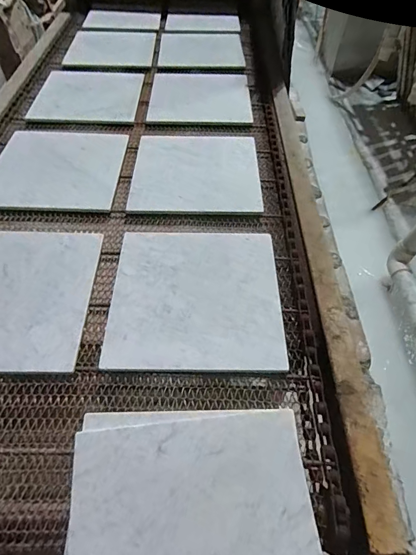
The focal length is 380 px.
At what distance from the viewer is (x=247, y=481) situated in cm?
49.1

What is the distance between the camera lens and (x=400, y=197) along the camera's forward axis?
193.3 cm

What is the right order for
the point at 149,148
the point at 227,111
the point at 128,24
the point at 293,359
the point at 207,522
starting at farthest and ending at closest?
the point at 128,24 > the point at 227,111 > the point at 149,148 > the point at 293,359 > the point at 207,522

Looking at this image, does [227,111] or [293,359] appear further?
[227,111]

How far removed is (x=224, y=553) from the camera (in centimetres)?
45.5

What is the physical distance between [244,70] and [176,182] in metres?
0.671

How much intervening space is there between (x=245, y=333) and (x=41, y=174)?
61.1 cm

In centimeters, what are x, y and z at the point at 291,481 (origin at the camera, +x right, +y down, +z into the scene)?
(10.8, 26.4, 49.0)

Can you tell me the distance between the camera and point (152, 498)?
483 mm

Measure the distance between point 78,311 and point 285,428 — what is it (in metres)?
0.389

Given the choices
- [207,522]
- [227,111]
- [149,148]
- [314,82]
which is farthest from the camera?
[314,82]

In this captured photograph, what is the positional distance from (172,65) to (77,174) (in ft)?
2.208

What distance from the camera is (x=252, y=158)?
953 millimetres

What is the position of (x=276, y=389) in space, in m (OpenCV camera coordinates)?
(0.107, 0.175, 0.591)

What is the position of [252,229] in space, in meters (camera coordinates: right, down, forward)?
(0.095, -0.103, 0.818)

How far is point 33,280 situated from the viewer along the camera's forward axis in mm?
698

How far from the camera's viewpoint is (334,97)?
8.419ft

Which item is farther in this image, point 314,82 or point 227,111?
point 314,82

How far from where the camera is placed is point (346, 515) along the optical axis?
1.587 ft

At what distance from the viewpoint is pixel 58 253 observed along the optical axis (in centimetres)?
73.4

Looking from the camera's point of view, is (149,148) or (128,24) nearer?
(149,148)

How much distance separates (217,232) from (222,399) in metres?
0.345

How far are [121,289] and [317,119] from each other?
2.127 m
